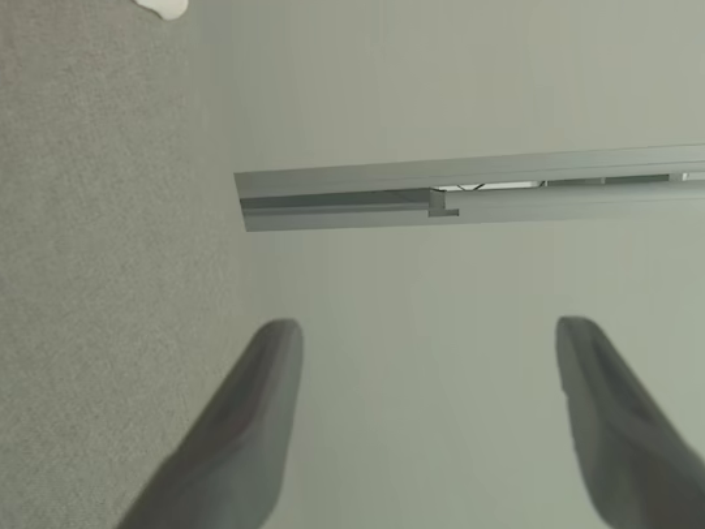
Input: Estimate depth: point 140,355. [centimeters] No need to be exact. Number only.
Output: 25
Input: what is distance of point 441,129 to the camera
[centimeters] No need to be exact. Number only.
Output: 64
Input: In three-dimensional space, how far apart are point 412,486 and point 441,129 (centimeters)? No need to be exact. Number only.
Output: 48
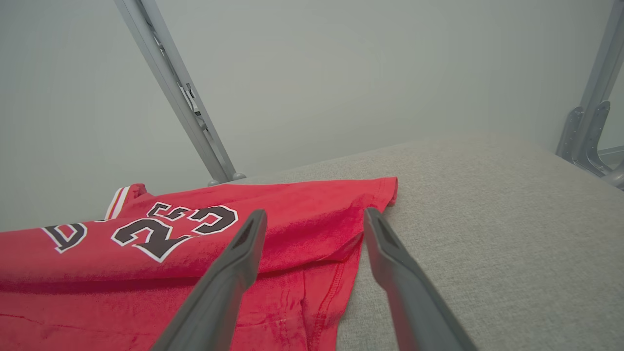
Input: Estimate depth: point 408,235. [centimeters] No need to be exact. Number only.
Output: 21
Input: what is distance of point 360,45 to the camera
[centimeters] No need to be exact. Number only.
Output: 51
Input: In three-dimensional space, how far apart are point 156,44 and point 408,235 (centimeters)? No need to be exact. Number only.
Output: 62
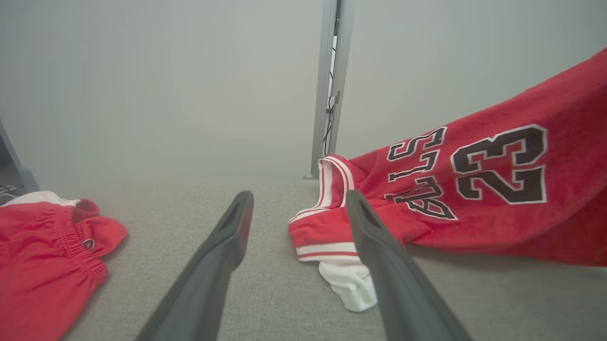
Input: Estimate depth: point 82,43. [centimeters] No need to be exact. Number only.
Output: 55
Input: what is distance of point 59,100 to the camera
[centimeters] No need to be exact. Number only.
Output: 60
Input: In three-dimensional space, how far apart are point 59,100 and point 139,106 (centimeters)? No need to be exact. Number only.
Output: 22
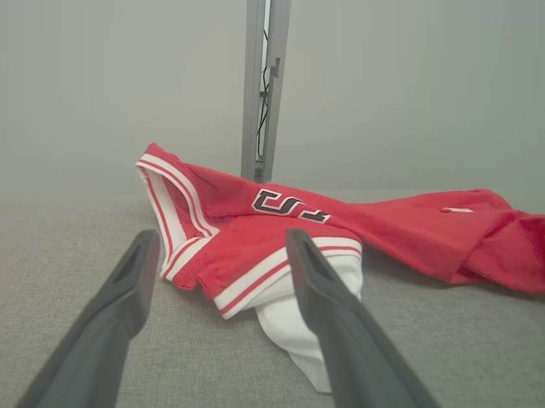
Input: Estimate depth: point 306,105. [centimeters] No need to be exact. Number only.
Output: 64
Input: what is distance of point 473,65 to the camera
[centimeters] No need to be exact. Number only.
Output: 65
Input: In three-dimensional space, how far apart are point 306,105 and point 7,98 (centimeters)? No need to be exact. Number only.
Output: 57
